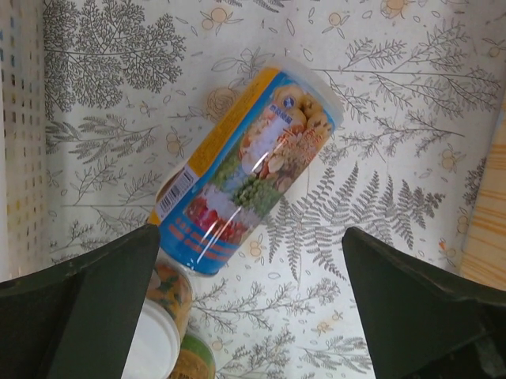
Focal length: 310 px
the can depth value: 183 mm
